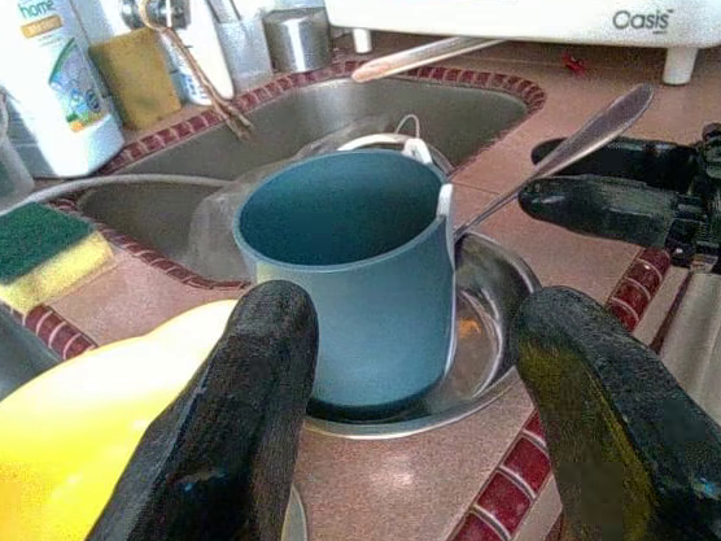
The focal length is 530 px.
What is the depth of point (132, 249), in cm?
37.1
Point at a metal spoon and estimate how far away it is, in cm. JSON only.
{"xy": [620, 116], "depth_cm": 22.9}
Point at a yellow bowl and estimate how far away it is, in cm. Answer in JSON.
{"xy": [43, 459], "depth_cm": 18.7}
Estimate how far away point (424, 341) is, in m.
0.200
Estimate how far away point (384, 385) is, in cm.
20.2
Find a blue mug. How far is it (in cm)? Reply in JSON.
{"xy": [352, 226], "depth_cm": 24.2}
